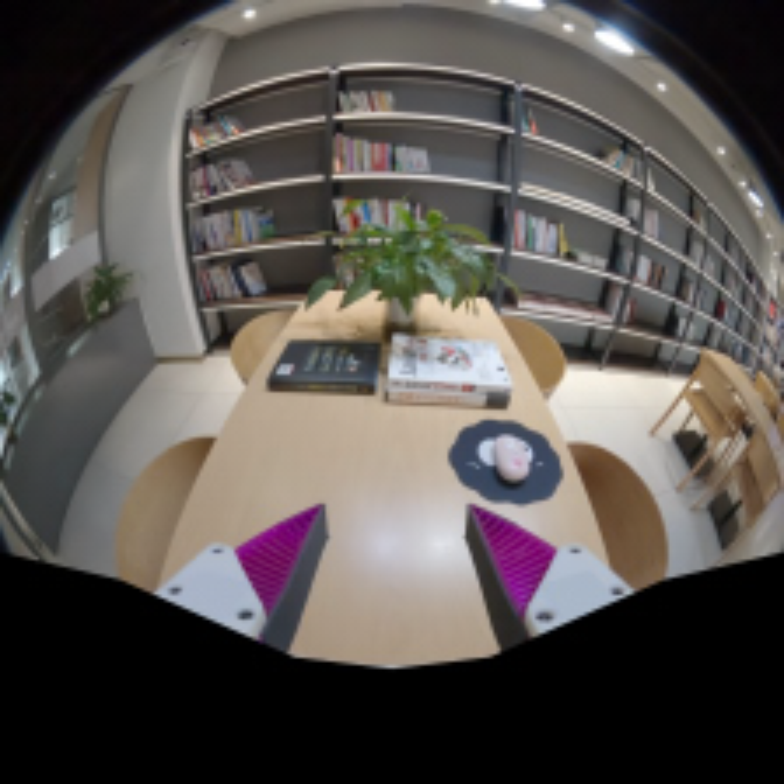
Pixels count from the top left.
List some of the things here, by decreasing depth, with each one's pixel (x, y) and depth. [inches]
1. white book: [250, 274], 77.7 in
2. white book: [418, 162], 60.3 in
3. wooden chair: [537, 348], 39.4 in
4. wooden chair: [253, 341], 38.6 in
5. black book: [306, 365], 27.0 in
6. white book: [418, 362], 26.5 in
7. white book: [407, 397], 25.0 in
8. dark mouse pad: [470, 453], 21.1 in
9. pink computer mouse: [512, 456], 19.3 in
10. wooden table: [397, 582], 13.8 in

